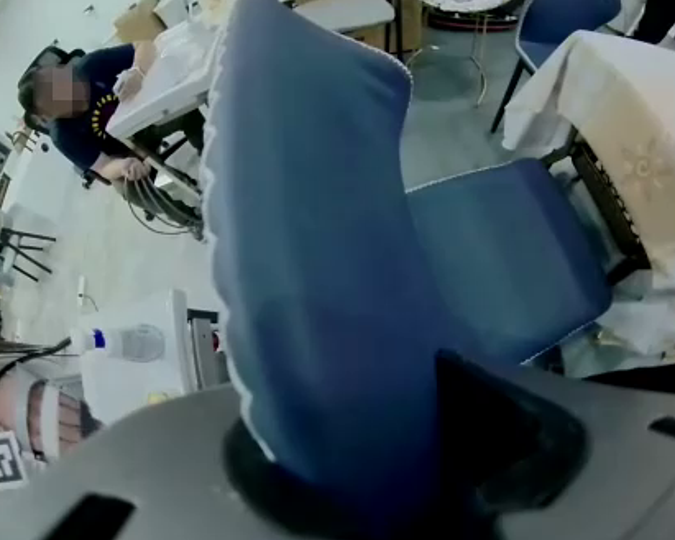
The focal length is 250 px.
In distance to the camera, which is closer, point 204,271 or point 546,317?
point 546,317

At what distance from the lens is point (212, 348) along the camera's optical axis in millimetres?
535

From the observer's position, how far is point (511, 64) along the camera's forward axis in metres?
0.890

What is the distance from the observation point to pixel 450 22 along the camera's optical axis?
3.231ft

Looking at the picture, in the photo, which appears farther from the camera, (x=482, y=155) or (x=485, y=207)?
(x=482, y=155)

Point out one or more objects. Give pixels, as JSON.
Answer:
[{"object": "blue upholstered chair backrest", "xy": [304, 225]}]

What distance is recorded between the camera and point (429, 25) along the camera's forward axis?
1075 mm

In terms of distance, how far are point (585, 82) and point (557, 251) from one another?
377 mm

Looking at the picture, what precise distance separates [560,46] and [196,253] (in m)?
1.742

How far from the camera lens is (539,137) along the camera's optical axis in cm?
48.5

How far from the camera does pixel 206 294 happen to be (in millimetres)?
1327

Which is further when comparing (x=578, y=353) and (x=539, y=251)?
(x=578, y=353)

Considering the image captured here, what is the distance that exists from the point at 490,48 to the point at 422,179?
1.134 metres

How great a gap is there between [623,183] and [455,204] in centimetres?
36.6

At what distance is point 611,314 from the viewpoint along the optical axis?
0.384 meters

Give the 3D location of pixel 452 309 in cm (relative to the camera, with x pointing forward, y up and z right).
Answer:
(38.4, -7.1, 18.7)

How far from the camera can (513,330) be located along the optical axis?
352mm

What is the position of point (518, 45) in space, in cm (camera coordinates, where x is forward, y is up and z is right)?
(45.7, 73.0, 54.1)
